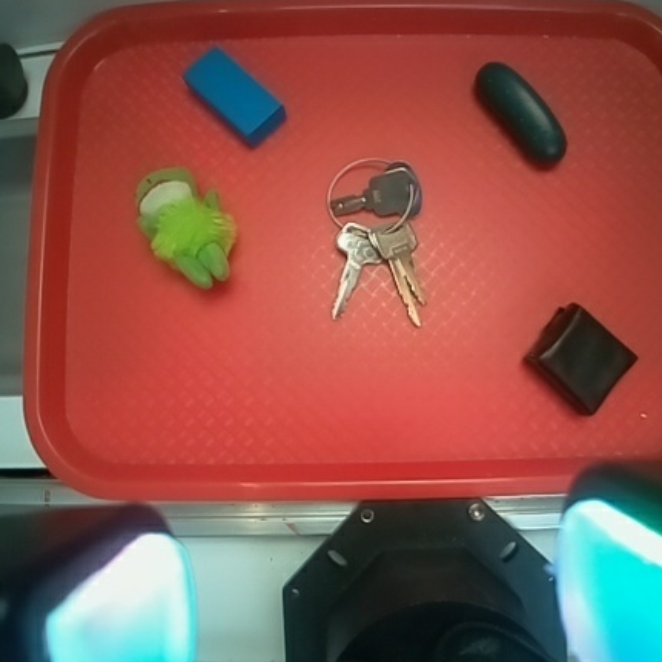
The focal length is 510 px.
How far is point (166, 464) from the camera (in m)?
0.294
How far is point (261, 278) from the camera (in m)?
0.303
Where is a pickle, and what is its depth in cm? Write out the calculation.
Position in the image: (521, 115)
Edges: (482, 68), (561, 157)
Size in pixels = √((561 - 482)² + (157 - 68)²) = 119 px
Physical size ≈ 7.2 cm
Depth = focal length × physical size / size in pixels = 510 × 7.2 / 119 = 30.9 cm
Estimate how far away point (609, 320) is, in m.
0.303
